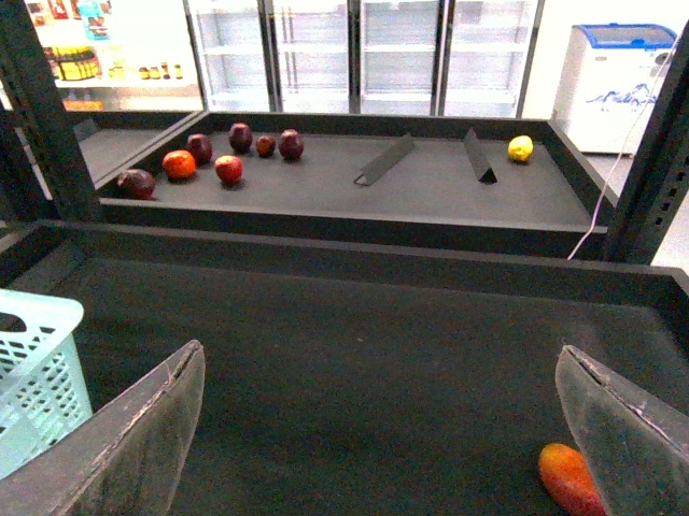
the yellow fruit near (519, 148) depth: 125.4 cm.
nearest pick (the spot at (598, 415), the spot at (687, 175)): The spot at (598, 415).
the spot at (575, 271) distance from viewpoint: 72.4 cm.
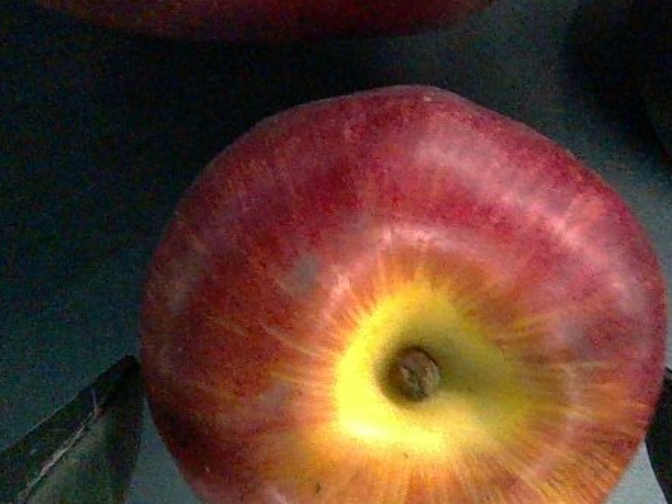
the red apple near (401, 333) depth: 7.4 cm.
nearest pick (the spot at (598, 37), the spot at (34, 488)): The spot at (34, 488).
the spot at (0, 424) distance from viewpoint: 14.6 cm.
